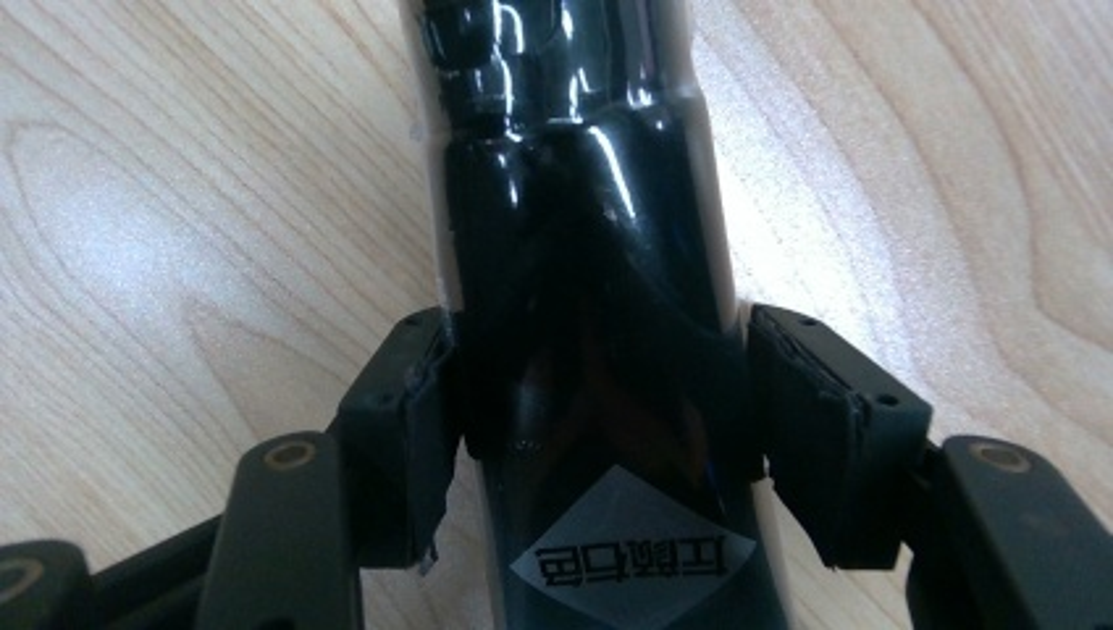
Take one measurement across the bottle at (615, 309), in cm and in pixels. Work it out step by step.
Physical size ≈ 3.8 cm
Endpoints: (450, 335), (733, 291)
Size in the image = √((733 − 450)² + (335 − 291)²) = 286 px
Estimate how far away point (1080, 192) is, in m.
0.10
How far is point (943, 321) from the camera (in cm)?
10.7
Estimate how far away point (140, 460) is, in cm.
11.1
